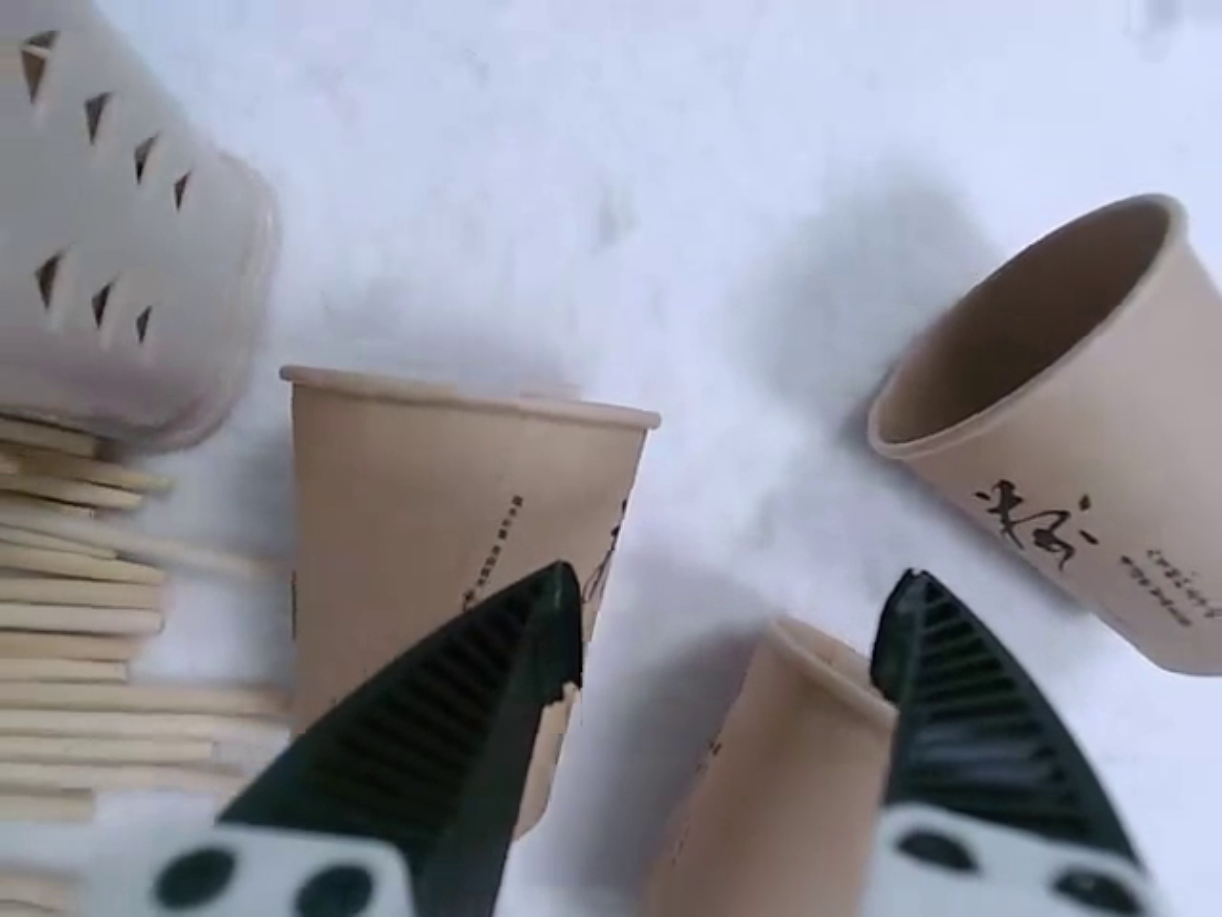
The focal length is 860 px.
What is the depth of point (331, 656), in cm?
15.7
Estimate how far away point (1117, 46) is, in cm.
23.2
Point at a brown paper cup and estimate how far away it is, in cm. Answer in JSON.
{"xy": [440, 495], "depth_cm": 14.3}
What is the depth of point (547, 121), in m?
0.217
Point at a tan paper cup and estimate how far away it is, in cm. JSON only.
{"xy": [774, 831], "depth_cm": 15.9}
